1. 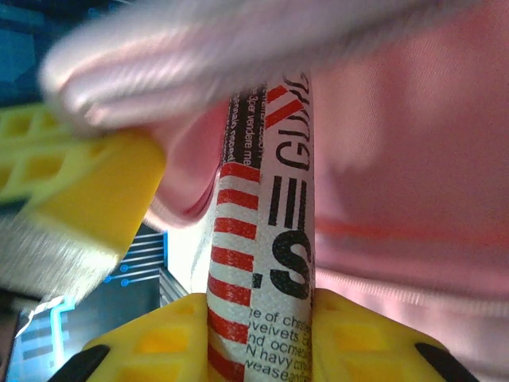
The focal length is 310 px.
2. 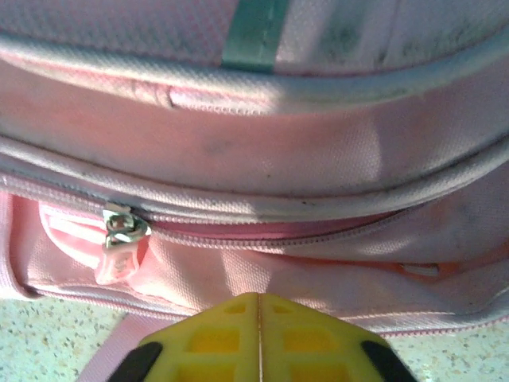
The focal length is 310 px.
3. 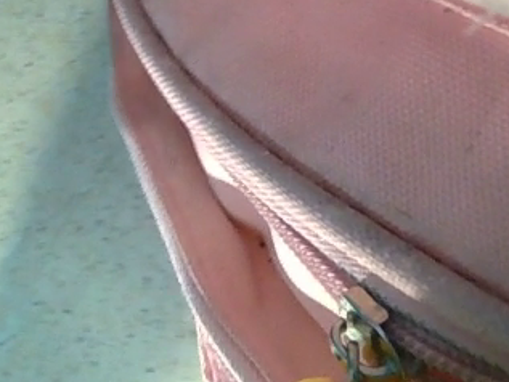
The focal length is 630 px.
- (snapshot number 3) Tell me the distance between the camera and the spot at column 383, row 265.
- ~77 millimetres
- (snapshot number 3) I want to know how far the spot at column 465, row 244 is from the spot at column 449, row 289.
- ~6 millimetres
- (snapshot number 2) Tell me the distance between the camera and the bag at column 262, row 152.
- ~78 millimetres
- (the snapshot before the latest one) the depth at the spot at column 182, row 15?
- ~62 millimetres
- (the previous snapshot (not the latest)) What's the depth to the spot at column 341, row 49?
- ~63 millimetres
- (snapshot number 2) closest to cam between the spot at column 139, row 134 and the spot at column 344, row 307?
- the spot at column 139, row 134
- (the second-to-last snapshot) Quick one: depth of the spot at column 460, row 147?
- ~74 millimetres
